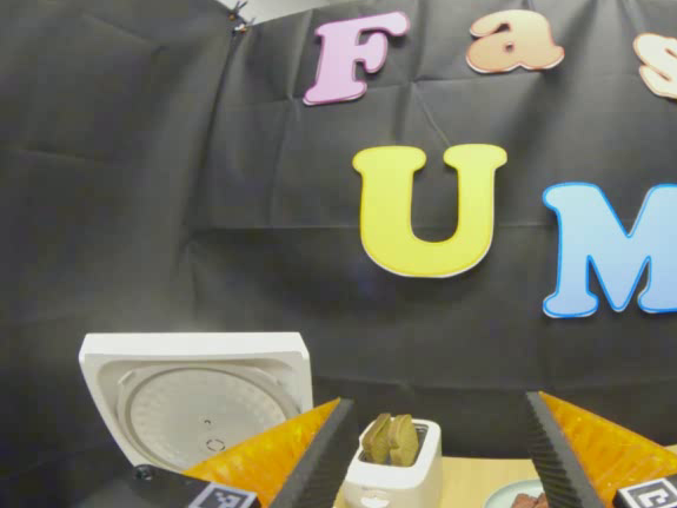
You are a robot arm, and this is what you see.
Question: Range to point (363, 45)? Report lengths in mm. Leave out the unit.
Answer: 976

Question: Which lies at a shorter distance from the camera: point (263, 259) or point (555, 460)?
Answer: point (555, 460)

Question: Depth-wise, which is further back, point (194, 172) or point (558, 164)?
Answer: point (194, 172)

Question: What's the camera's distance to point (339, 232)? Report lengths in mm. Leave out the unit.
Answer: 935

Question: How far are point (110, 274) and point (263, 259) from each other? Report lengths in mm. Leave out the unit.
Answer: 445

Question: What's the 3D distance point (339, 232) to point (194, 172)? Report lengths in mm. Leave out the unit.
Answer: 557

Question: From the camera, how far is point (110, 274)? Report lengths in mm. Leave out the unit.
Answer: 889

